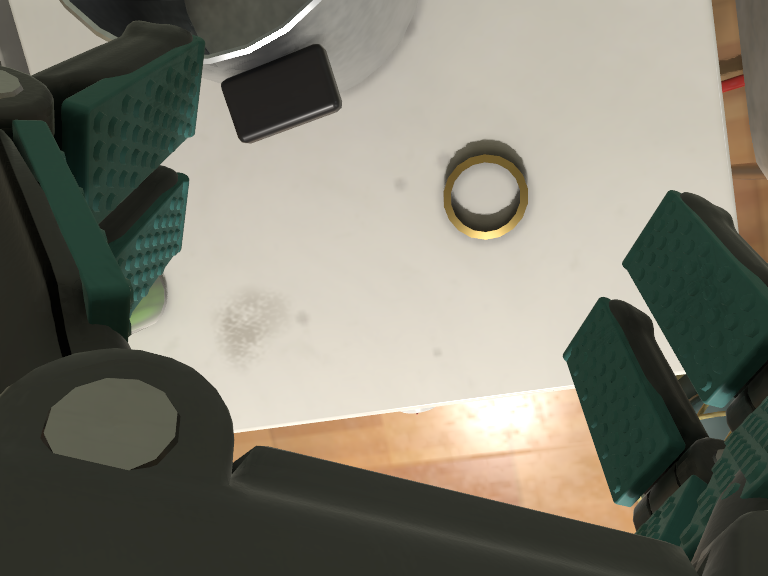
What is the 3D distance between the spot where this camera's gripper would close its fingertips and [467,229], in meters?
0.373

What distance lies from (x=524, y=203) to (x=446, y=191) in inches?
2.58

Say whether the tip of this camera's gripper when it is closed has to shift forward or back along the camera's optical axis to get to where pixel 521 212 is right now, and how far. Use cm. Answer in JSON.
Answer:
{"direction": "forward", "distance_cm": 35.5}

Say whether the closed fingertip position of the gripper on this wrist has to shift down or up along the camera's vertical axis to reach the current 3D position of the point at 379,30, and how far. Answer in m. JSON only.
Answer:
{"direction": "up", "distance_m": 0.175}

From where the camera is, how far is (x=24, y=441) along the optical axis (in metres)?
0.036

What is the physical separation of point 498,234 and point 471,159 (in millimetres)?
67

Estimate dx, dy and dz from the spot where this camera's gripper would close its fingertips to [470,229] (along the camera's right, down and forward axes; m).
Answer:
(0.068, -0.037, 0.365)

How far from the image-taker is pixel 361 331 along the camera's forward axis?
0.545 meters

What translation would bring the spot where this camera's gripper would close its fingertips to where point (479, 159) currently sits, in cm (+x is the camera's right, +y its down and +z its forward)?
(7.4, -9.4, 35.3)

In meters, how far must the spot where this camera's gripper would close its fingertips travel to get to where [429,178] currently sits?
0.388

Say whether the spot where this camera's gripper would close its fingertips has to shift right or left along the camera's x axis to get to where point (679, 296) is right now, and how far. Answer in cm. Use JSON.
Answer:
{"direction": "right", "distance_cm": 5.2}

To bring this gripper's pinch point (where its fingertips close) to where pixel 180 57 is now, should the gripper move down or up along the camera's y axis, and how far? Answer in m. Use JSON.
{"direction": "up", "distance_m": 0.028}

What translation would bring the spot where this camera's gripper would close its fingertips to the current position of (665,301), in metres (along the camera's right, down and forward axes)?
(0.050, 0.015, -0.013)

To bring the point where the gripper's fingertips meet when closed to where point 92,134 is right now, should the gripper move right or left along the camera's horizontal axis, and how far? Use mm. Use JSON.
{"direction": "left", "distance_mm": 45}

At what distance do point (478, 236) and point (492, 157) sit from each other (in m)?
0.066

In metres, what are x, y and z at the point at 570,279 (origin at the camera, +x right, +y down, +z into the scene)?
(0.161, -0.007, 0.501)

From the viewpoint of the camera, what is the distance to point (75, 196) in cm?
5.9

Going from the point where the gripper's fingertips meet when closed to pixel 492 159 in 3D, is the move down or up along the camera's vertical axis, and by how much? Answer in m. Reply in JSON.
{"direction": "up", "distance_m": 0.094}

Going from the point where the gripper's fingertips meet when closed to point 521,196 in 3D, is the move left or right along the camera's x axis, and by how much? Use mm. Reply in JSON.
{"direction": "right", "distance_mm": 108}

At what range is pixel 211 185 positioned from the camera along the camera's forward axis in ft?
1.787
